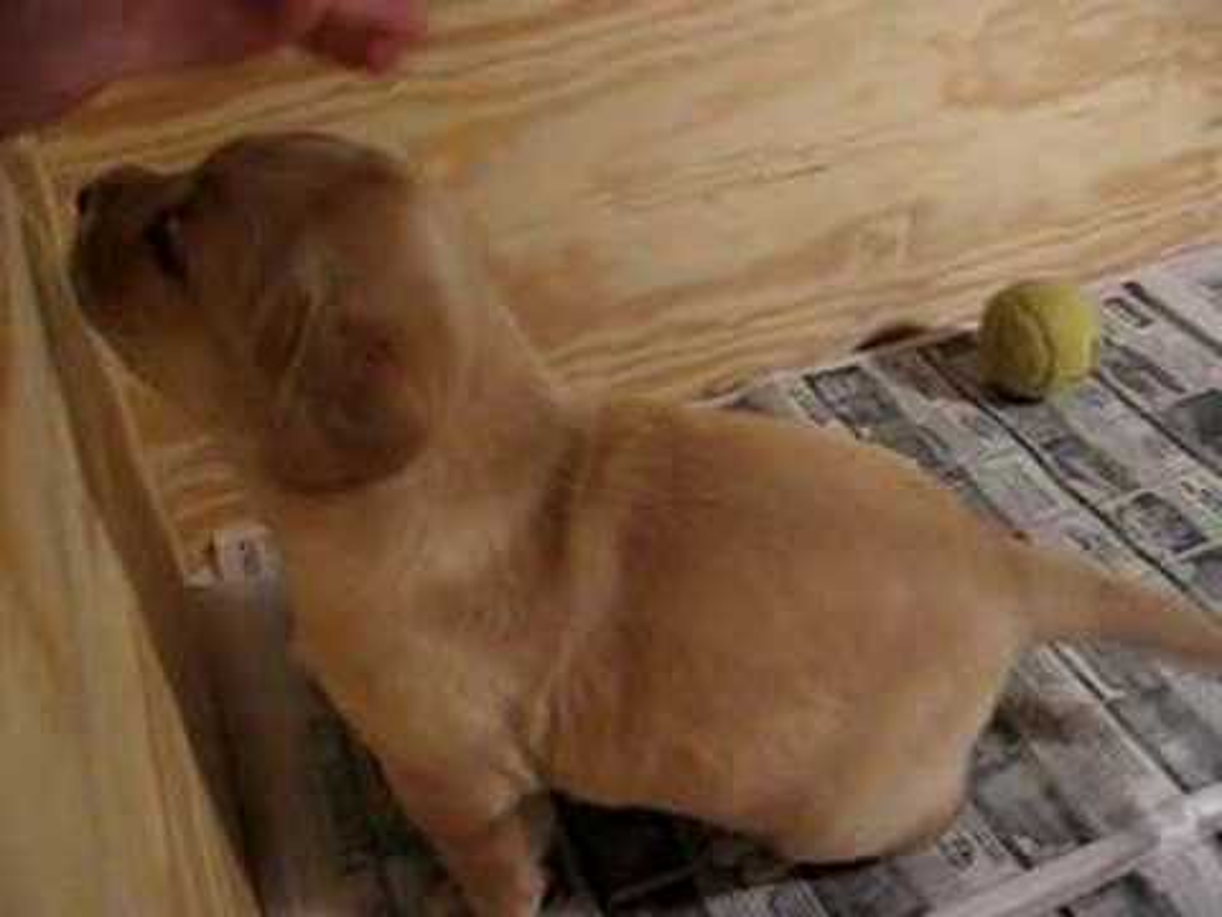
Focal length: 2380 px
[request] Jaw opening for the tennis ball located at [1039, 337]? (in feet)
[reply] 0.2 ft
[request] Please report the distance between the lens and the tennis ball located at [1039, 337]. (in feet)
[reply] 4.0 ft
